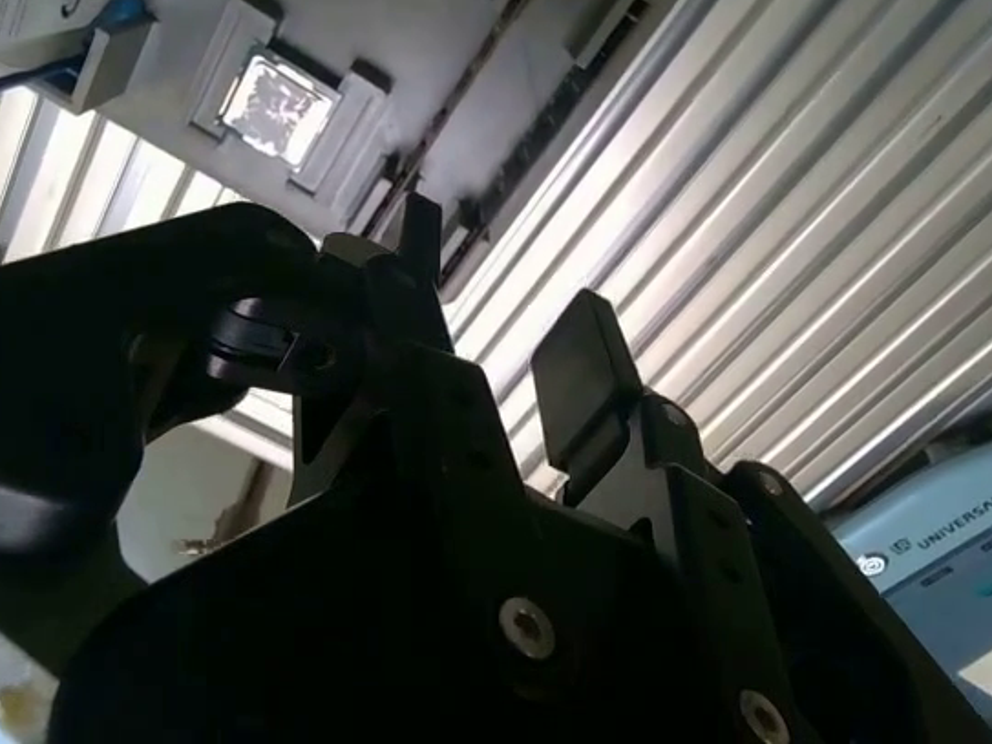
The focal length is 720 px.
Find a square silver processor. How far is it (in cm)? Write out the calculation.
Pixel: (276, 108)
Edges: (236, 86), (319, 133)
Size in pixels = sqrt((319 - 236)^2 + (133 - 86)^2) = 95 px
Physical size: about 3.5 cm
Depth = focal length * physical size / size in pixels = 720 * 3.5 / 95 = 26.5 cm
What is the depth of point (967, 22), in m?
0.27
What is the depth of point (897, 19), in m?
0.27
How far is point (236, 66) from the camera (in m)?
0.27
